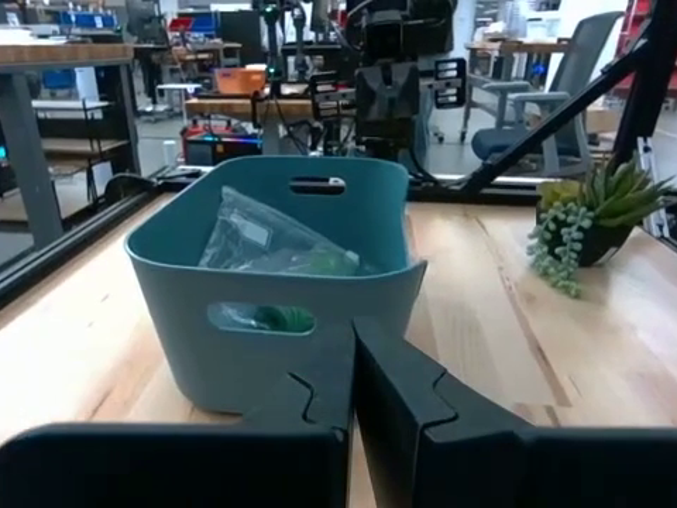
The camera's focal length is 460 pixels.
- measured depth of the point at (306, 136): 264.3 cm
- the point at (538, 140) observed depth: 71.0 cm
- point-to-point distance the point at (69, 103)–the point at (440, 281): 186.7 cm
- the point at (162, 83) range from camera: 506.8 cm
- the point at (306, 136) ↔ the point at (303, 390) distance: 267.6 cm
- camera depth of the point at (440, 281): 49.9 cm
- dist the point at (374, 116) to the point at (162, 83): 527.7 cm
